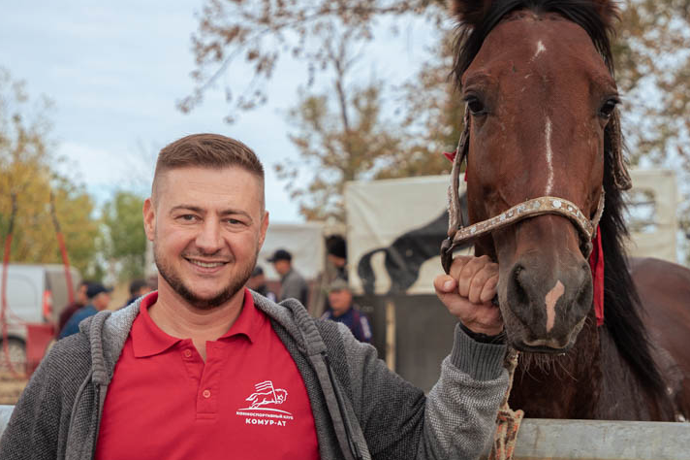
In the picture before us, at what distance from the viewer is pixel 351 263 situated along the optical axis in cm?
1182

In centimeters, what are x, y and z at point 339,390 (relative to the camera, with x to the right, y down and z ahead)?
(-1, 32, 168)

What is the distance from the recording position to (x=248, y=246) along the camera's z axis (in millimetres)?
1740

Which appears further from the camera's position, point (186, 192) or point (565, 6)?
point (565, 6)

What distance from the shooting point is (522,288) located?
1.58 m

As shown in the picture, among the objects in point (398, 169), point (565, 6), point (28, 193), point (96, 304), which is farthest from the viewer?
point (28, 193)

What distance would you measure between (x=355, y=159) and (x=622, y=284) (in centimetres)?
2087

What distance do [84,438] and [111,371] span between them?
0.14 metres

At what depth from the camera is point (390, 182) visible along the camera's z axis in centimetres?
1162

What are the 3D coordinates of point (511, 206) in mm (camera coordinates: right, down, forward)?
(346, -49, 1792)

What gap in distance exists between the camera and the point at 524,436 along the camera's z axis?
5.25ft

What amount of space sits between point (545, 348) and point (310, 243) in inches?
644

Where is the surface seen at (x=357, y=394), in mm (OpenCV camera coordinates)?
(24, 330, 1719)

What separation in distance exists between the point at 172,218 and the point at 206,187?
90 millimetres

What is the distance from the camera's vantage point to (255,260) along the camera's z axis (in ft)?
5.72

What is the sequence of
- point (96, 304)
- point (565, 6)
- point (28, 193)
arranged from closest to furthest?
point (565, 6), point (96, 304), point (28, 193)

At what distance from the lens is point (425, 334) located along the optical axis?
36.7 ft

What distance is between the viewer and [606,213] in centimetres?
227

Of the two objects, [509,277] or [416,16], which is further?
[416,16]

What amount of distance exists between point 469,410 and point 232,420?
1.47ft

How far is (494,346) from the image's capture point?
1592 millimetres

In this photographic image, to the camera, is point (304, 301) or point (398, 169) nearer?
point (304, 301)

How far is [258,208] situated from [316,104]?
1072 inches
